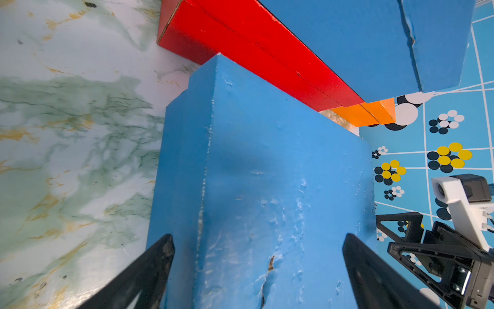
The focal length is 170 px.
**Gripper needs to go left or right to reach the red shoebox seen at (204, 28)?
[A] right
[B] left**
B

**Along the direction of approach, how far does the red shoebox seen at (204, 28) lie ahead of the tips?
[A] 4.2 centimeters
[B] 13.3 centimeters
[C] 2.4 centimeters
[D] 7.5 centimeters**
B

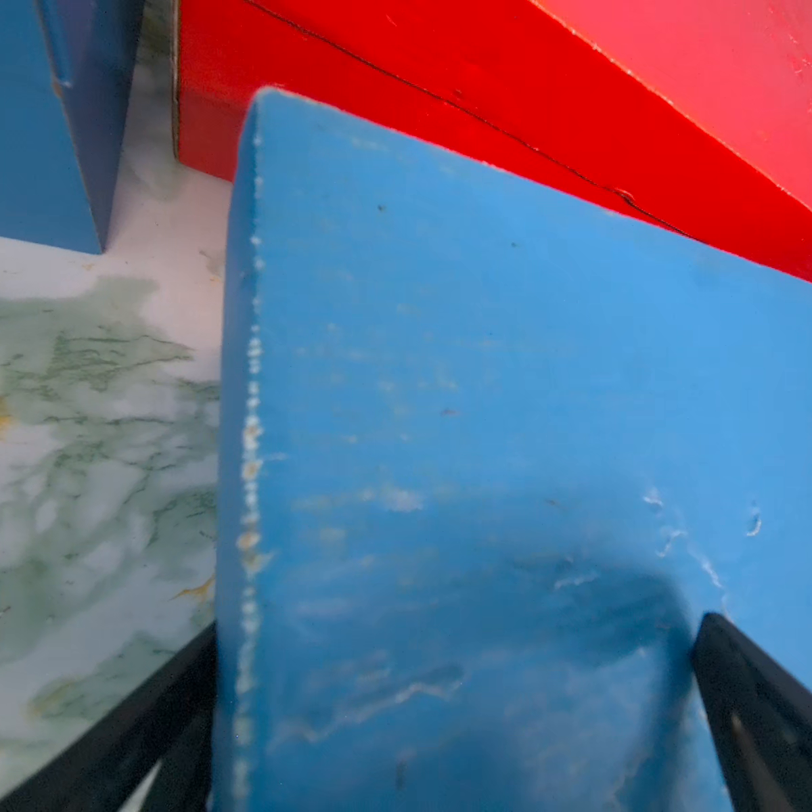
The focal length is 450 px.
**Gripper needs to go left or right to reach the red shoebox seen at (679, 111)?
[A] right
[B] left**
A

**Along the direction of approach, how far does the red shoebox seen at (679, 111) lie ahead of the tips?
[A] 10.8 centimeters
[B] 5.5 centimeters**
A

